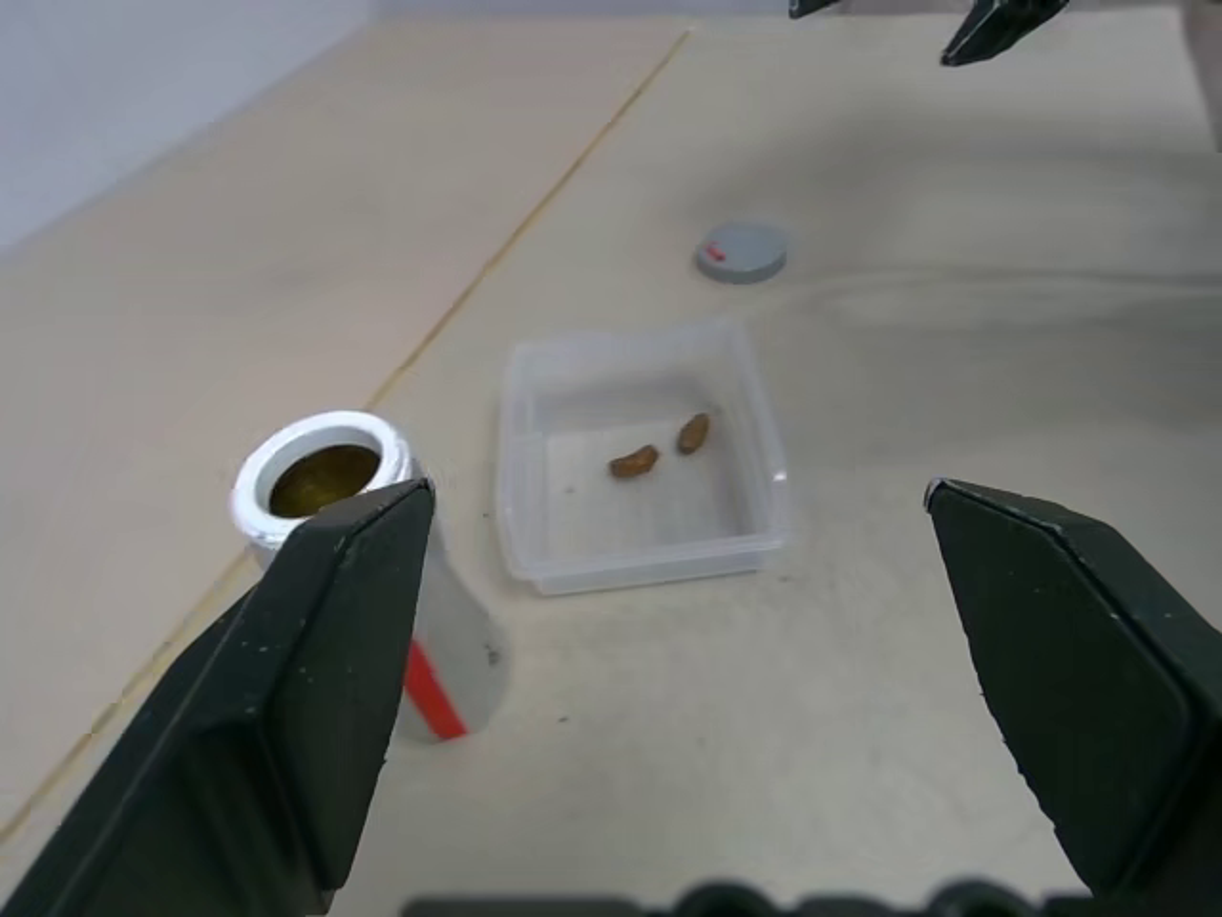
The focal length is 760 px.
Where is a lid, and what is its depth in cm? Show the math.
Location: (743, 251)
Edge pixels: (695, 253), (787, 253)
Apparent span = 787 − 695 = 92 px
Actual span ≈ 4.8 cm
Depth = focal length × actual span ÷ apparent span = 760 × 4.8 ÷ 92 = 39.7 cm
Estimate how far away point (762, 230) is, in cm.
41.3
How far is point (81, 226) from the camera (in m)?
0.539
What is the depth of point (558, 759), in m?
0.231
